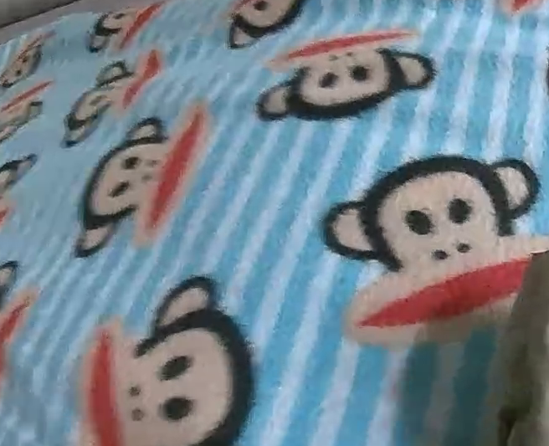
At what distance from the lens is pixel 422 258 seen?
168mm

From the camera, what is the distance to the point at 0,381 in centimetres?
20.5

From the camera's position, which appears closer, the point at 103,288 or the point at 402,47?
the point at 103,288

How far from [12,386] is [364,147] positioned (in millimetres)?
182

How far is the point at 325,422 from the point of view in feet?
0.47

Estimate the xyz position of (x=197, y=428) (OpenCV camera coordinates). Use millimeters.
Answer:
(-27, 63, 154)

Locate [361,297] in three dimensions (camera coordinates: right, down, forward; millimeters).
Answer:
(28, 24, 166)

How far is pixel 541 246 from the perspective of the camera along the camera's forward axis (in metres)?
0.16

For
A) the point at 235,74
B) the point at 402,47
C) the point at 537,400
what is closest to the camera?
the point at 537,400

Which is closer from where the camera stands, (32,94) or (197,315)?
(197,315)

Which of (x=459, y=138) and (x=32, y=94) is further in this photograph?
(x=32, y=94)

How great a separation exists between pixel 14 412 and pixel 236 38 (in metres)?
0.23

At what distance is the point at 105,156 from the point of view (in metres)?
0.27

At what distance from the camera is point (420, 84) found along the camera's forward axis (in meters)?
0.22

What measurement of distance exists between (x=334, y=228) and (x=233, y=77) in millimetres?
128

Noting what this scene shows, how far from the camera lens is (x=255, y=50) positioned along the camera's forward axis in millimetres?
286

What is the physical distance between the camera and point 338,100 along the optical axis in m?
0.23

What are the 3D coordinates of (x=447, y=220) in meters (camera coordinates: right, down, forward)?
(0.061, -0.002, 0.175)

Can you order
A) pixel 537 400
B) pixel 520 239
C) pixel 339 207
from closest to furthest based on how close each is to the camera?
1. pixel 537 400
2. pixel 520 239
3. pixel 339 207

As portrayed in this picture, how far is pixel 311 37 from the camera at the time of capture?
0.27 meters

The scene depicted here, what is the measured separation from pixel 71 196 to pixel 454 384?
0.22 meters

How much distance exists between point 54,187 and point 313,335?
7.58 inches

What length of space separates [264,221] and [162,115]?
115 mm
